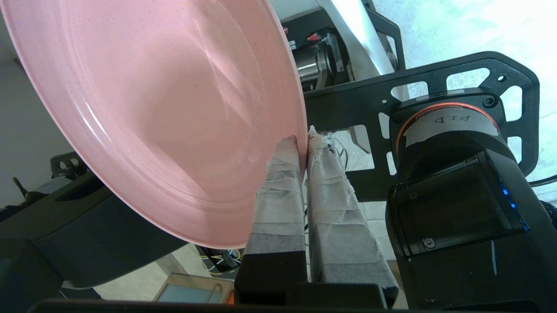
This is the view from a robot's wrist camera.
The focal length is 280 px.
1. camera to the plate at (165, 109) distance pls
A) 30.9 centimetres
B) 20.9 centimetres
B) 20.9 centimetres
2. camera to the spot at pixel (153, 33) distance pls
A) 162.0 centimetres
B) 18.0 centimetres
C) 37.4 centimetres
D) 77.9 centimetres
B) 18.0 centimetres
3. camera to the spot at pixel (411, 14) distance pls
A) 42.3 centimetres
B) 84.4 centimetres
B) 84.4 centimetres
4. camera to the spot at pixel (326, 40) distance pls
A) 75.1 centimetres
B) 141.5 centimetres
A) 75.1 centimetres
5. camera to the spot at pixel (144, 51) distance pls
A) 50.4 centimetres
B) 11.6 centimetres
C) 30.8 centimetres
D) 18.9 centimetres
D) 18.9 centimetres
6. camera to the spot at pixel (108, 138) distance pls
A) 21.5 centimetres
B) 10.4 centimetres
A) 21.5 centimetres
